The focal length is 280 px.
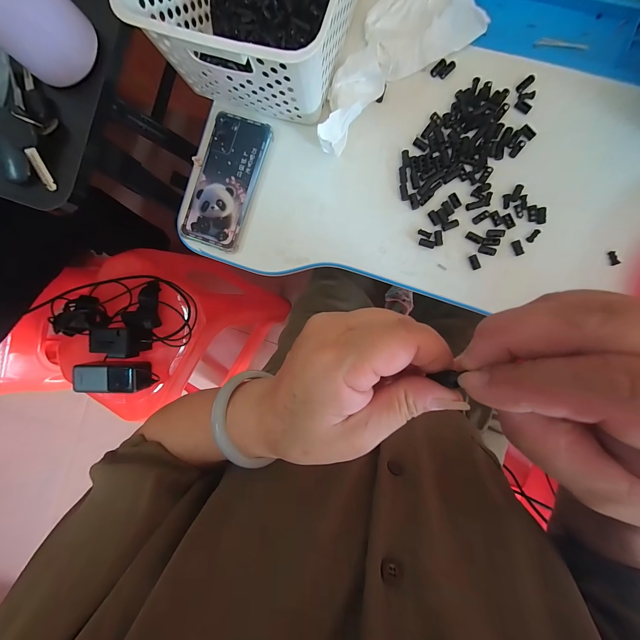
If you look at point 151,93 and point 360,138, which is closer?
point 360,138

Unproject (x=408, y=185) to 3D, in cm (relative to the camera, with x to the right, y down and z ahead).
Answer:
(10.9, -16.6, 34.2)

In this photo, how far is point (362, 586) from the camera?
0.550 feet

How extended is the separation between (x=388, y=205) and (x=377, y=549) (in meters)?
0.34

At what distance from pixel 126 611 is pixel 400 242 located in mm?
380

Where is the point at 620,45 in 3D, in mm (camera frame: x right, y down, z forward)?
(373, -341, 347)

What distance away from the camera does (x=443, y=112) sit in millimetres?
339

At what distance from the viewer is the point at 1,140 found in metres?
0.27

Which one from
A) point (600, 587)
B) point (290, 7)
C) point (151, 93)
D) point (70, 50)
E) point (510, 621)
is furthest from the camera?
point (151, 93)

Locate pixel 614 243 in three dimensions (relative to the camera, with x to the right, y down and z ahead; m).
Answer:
(0.341, -0.089, 0.323)

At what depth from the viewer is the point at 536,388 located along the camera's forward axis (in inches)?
3.65

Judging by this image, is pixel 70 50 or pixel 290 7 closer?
pixel 70 50

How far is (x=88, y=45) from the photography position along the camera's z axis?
272 millimetres

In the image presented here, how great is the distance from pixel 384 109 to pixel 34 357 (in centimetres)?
91.3

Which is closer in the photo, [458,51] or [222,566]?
[222,566]

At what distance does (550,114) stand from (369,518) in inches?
18.35

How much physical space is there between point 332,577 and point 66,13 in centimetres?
49.6

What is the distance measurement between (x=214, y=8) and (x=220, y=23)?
30 mm

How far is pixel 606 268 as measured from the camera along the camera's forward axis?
1.089 ft

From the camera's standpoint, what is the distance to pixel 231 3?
0.34 metres

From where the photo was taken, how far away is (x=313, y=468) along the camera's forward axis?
0.22 meters

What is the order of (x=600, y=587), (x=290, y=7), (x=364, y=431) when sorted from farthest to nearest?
(x=290, y=7)
(x=600, y=587)
(x=364, y=431)

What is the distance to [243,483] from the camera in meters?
0.21
